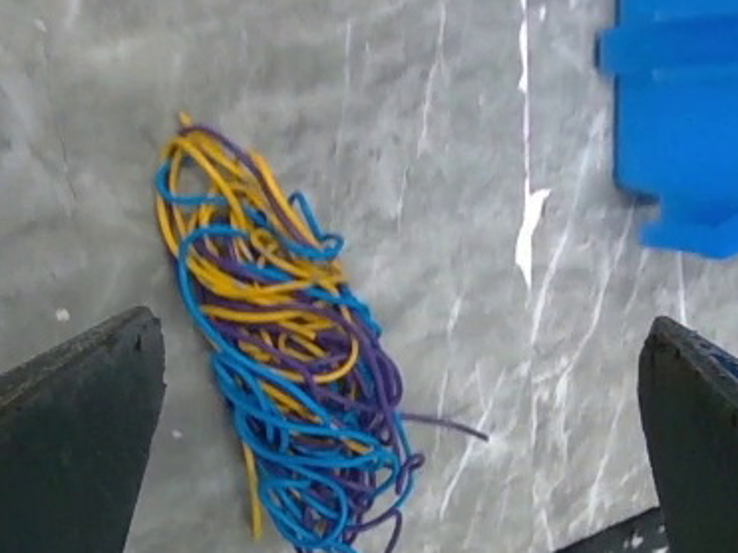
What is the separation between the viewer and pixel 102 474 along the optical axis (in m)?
0.12

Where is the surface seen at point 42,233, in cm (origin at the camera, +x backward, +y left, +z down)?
(-20.8, 7.6, -1.0)

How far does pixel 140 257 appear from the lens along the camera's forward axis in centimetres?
22.1

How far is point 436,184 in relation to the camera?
0.27 meters

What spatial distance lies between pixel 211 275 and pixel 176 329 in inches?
0.87

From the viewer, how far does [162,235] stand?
22.3 centimetres

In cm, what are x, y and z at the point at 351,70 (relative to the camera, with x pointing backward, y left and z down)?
(-24.4, 0.5, -5.9)

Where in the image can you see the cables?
(283, 353)

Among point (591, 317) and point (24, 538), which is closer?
point (24, 538)

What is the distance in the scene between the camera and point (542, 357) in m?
0.30

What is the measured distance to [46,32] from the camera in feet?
0.66

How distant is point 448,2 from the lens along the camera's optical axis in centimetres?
25.7

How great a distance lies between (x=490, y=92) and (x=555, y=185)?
43 mm

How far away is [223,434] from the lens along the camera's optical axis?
0.791 feet

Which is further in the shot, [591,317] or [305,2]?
[591,317]

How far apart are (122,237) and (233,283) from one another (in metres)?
0.03

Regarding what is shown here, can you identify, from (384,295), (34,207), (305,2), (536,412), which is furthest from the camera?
(536,412)

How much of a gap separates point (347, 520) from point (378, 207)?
8.8 cm
